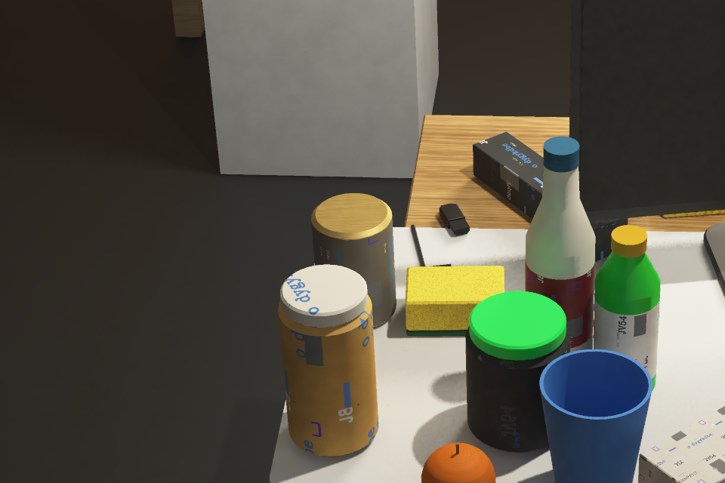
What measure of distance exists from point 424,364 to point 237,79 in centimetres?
149.1

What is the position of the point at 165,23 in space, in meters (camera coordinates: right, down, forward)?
(-0.383, -0.424, 3.740)

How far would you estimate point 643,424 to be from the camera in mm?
1537

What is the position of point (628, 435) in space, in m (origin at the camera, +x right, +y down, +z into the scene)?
(0.211, 0.154, 1.522)

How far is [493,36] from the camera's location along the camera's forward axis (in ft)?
11.92

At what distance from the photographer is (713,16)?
1.66m

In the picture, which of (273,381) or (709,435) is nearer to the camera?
(709,435)

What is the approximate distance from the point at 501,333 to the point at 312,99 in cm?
162.2

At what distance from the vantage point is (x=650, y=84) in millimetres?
1691

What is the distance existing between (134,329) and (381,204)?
122.6cm

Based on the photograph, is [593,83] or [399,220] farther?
[399,220]

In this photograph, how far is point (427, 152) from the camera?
2044mm

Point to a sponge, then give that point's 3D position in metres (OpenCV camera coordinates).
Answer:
(447,297), at (0.078, 0.051, 1.756)

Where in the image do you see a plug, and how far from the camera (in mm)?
[454,219], 1914 mm

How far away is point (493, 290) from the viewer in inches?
69.36

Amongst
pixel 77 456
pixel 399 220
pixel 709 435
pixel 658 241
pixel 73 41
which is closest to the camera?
pixel 709 435

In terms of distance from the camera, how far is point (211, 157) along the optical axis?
3.32 m

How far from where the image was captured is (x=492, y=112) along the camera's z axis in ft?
11.15

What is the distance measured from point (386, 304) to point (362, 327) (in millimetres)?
207
